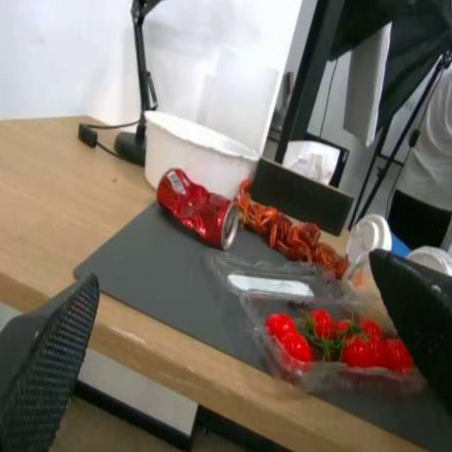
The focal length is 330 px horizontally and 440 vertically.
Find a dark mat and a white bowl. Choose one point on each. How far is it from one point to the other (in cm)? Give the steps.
Dark mat: pixel (165, 266), depth ≈ 37.1 cm
White bowl: pixel (191, 155), depth ≈ 52.1 cm
Difference in the image plane ≈ 12.8 cm
Depth difference = 52.1 - 37.1 = 15.0 cm
Total distance = sqrt(difference in the image plane^2 + depth difference^2) = sqrt(12.8^2 + 15.0^2) = 19.7 cm
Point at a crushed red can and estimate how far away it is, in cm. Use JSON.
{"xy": [198, 210], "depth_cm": 46.3}
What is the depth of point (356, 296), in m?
0.43
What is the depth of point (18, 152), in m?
0.51
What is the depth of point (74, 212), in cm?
41.1
